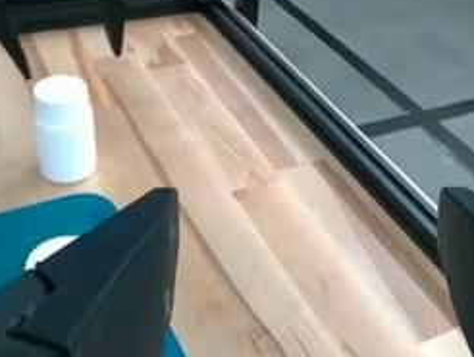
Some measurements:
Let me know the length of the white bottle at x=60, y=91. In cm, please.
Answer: 8 centimeters
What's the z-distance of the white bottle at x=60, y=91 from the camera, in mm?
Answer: 426 millimeters
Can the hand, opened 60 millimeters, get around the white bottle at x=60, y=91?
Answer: Yes
